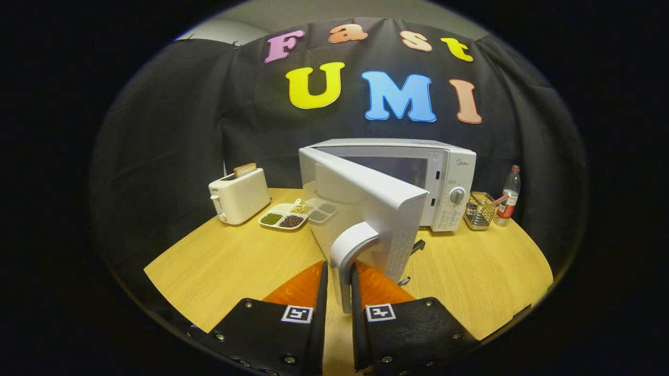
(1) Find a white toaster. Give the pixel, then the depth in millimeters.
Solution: (239, 196), 489 mm
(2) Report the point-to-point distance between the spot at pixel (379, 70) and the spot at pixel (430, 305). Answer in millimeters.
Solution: About 917 mm.
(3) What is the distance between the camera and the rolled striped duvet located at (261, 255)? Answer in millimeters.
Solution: No rolled striped duvet in this image.
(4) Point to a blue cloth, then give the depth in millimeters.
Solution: Not visible.
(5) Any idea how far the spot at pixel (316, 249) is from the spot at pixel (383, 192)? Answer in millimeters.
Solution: About 319 mm.
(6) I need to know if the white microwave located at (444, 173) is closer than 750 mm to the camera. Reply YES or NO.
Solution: YES.
